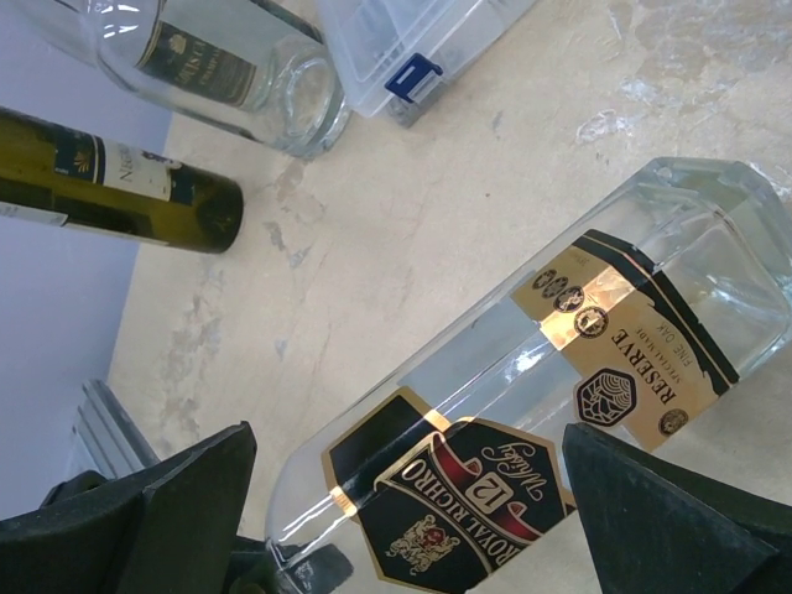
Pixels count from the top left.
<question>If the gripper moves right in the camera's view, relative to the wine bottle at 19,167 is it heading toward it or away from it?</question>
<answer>away from it</answer>
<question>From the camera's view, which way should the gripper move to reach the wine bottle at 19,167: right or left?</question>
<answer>left</answer>
